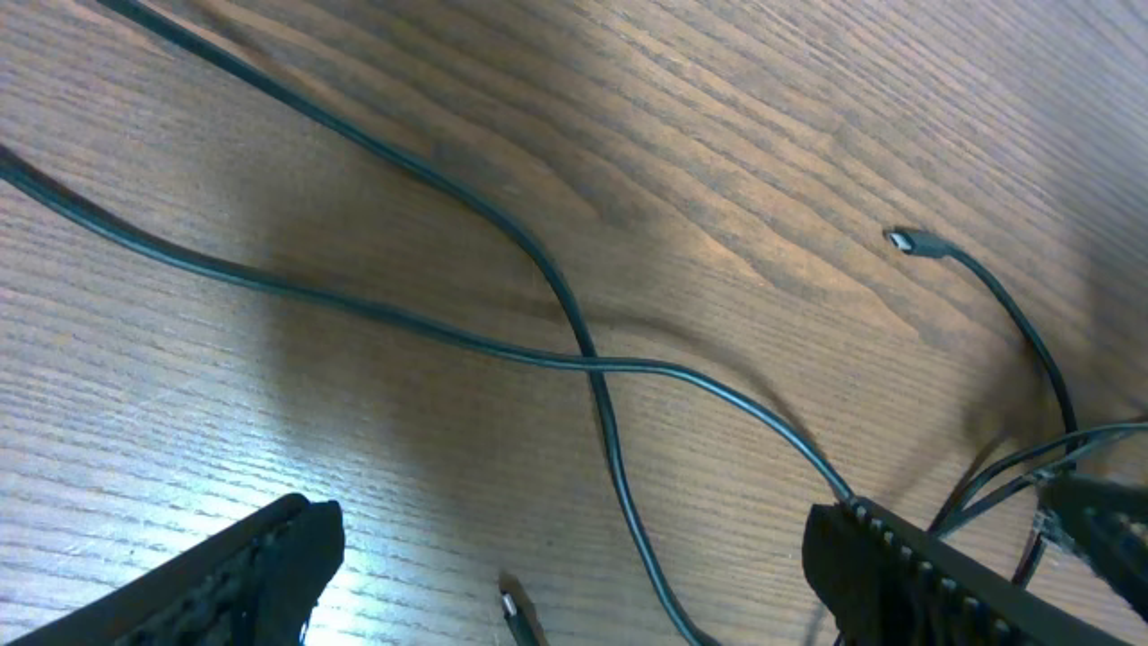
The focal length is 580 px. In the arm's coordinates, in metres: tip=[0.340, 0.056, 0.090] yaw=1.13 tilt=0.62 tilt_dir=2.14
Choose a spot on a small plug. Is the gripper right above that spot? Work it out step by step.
Small plug: at (919, 243)
Spot straight below the gripper: (463, 442)
Error right in the picture ≈ 0.200 m
Error up in the picture ≈ 0.081 m
Picture right, in the arm's axes = (cos(yaw), sin(yaw)) = (cos(1.13), sin(1.13)) = (0.427, 0.904)
Picture up, in the arm's axes = (-sin(yaw), cos(yaw)) = (-0.904, 0.427)
Move = error right × picture right + error up × picture up = 0.200 × (0.427, 0.904) + 0.081 × (-0.904, 0.427) = (0.012, 0.215) m
Goal = tip + move = (0.340, 0.056) + (0.012, 0.215) = (0.352, 0.271) m
Distance to move = √(0.012² + 0.215²) = 0.215 m
Lined up (within 0.02 m)? 0.215 ≥ 0.02, so no
